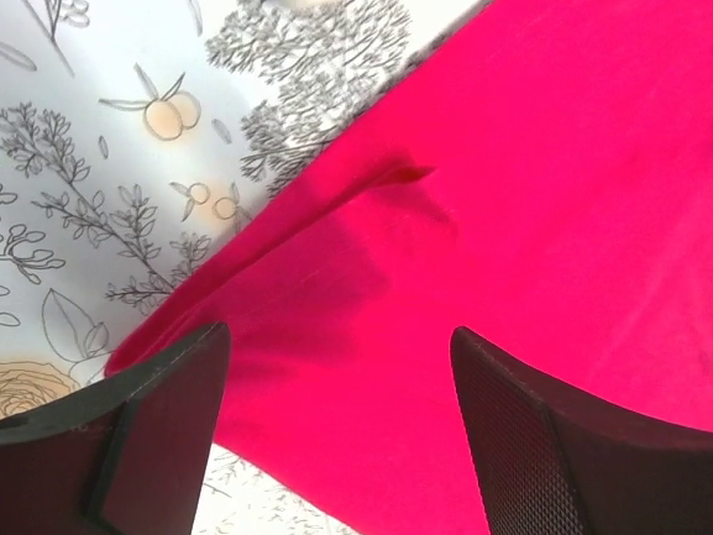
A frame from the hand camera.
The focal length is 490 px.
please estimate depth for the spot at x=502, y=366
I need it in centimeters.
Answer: 10.8 centimeters
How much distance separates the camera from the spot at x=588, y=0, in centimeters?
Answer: 16.5 centimeters
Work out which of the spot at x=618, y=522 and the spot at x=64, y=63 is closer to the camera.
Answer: The spot at x=618, y=522
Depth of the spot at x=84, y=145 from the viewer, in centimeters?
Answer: 12.7 centimeters
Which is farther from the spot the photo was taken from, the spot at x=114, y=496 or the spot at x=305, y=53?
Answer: The spot at x=305, y=53
